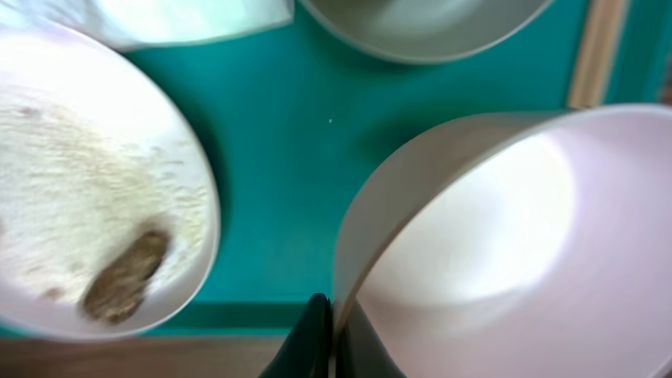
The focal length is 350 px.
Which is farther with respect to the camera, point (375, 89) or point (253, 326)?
point (253, 326)

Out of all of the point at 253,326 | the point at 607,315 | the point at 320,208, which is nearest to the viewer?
the point at 607,315

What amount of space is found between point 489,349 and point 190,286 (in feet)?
0.53

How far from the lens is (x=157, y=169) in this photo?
7.07 inches

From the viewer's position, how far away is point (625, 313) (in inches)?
4.80

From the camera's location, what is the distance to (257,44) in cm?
16.5

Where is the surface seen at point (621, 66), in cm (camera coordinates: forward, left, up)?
(17.1, -14.2, 6.1)

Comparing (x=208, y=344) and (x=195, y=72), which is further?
(x=208, y=344)

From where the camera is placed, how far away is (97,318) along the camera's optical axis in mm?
209

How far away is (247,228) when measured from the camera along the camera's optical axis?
0.20 m

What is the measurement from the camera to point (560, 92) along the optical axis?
0.574 feet

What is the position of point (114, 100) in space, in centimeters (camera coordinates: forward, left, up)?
(16.5, 10.8, 4.3)

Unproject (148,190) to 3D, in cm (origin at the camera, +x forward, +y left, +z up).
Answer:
(18.4, 10.1, -0.1)

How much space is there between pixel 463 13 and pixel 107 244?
0.22m

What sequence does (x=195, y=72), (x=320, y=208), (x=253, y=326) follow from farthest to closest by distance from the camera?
(x=253, y=326) > (x=320, y=208) > (x=195, y=72)

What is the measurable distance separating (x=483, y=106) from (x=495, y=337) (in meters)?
0.11

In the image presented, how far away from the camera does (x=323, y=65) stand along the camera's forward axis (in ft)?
0.55

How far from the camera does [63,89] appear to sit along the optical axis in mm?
162

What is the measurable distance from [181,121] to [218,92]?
2.3 centimetres

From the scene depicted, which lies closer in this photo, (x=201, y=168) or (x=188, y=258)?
(x=201, y=168)

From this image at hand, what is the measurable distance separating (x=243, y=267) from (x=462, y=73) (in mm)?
162

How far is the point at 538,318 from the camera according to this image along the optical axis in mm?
136

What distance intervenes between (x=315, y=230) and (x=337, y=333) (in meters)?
0.13
